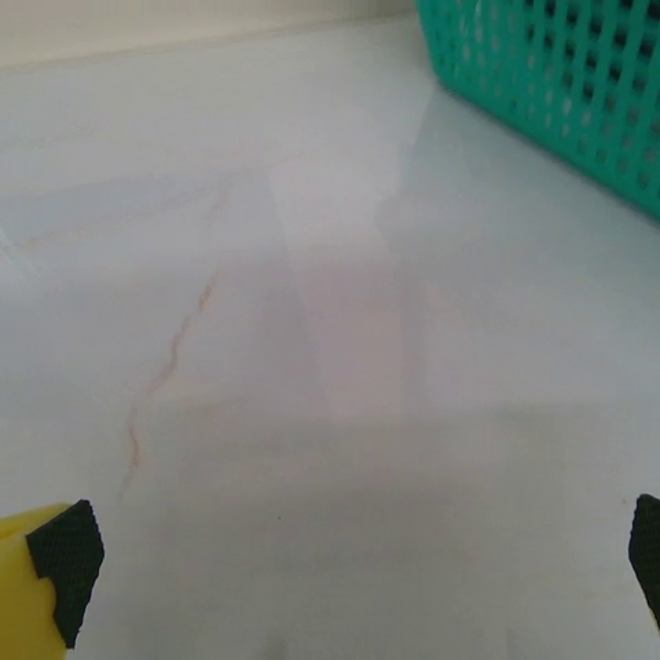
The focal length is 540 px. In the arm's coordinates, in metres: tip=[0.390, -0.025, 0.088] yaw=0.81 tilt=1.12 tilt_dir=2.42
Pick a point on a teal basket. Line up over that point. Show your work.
Teal basket: at (627, 110)
Spot straight below the gripper: (379, 615)
Error right in the picture ≈ 0.104 m
Error up in the picture ≈ 0.168 m
Picture right, in the arm's axes = (cos(yaw), sin(yaw)) = (cos(0.81), sin(0.81)) = (0.689, 0.724)
Picture up, in the arm's axes = (-sin(yaw), cos(yaw)) = (-0.724, 0.689)
Move = error right × picture right + error up × picture up = 0.104 × (0.689, 0.724) + 0.168 × (-0.724, 0.689) = (-0.050, 0.191) m
Target = tip + move = (0.390, -0.025) + (-0.050, 0.191) = (0.340, 0.166) m
Distance to move = √((-0.050)² + 0.191²) = 0.197 m
Lined up to begin with (within 0.02 m)? 0.197 ≥ 0.02, so no
